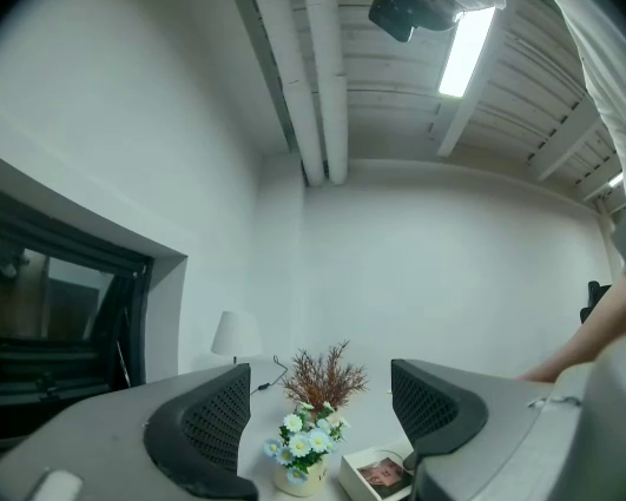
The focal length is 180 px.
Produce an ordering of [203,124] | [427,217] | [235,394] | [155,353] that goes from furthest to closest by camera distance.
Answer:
[427,217], [203,124], [155,353], [235,394]

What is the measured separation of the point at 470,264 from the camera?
1.258m

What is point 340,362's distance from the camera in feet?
4.014

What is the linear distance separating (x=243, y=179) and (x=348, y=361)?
1.642 metres

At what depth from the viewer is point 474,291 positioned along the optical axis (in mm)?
1192

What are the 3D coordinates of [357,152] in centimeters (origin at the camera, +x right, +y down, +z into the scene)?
(43.6, -96.9, 163.3)

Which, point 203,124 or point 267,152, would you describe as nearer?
point 203,124

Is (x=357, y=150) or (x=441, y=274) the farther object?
(x=357, y=150)

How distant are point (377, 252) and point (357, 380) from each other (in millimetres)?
1134

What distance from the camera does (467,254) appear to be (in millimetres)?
1288

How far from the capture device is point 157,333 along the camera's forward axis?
0.648 m

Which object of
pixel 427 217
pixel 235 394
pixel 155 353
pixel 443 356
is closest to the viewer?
pixel 235 394

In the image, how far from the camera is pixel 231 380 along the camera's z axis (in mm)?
62

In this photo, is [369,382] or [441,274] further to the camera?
[441,274]

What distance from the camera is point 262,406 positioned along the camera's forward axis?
508 millimetres

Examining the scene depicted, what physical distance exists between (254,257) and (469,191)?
2147 mm

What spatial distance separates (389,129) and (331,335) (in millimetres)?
2040

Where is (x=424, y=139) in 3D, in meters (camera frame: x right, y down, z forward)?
(1.176, -1.204, 1.574)

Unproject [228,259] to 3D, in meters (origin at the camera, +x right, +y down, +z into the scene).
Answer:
(-0.550, 0.054, 1.088)

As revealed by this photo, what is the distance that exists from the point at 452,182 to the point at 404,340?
5.193ft

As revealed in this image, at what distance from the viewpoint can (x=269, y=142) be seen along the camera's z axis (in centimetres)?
149.4

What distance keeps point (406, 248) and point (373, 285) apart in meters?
0.430

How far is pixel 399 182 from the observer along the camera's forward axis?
1574mm
